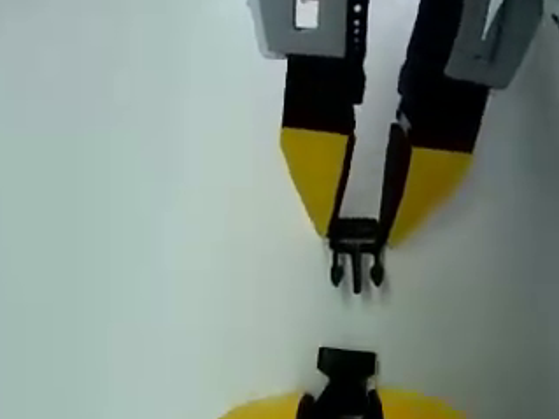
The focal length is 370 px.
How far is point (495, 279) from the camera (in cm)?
14.4
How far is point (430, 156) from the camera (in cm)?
10.8
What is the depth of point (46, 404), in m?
0.11
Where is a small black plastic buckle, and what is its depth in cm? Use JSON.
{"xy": [353, 235], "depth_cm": 14.0}
